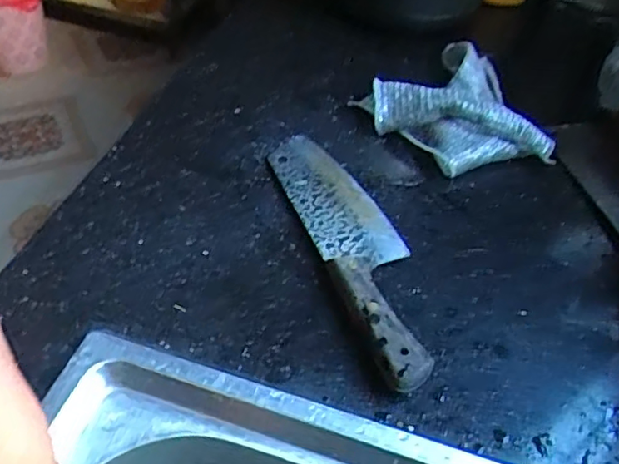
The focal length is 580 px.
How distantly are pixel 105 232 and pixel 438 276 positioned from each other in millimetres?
293

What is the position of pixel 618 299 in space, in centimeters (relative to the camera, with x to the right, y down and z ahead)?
(26.7, 5.9, 50.2)

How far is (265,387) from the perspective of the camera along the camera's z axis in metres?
0.412

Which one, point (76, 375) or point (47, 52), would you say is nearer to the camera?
point (76, 375)

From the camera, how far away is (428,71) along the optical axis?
755 mm

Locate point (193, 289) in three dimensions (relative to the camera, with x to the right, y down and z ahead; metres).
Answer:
(-0.095, 0.047, 0.474)

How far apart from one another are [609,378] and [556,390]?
50 mm

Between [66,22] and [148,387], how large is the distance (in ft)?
6.340

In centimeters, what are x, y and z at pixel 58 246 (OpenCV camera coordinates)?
(-20.9, 1.2, 48.3)

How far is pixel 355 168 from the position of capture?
59.7 centimetres

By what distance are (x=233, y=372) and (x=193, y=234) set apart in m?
0.140

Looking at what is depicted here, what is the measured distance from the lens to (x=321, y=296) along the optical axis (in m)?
0.471

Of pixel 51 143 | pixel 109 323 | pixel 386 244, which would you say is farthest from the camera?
pixel 51 143

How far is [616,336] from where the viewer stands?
1.563 ft

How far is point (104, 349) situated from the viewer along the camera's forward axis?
41.8 centimetres

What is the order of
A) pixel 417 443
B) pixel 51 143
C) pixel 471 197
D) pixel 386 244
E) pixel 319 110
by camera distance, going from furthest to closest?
pixel 51 143 → pixel 319 110 → pixel 471 197 → pixel 386 244 → pixel 417 443

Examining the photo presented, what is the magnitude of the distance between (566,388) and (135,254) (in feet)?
1.178

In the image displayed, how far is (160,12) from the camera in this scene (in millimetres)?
1873

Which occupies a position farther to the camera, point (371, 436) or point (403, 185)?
point (403, 185)

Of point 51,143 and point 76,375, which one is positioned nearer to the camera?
point 76,375

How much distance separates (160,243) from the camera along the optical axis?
50.1 cm

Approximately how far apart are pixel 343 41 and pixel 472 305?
47.6cm

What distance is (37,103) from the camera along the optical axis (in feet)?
5.848
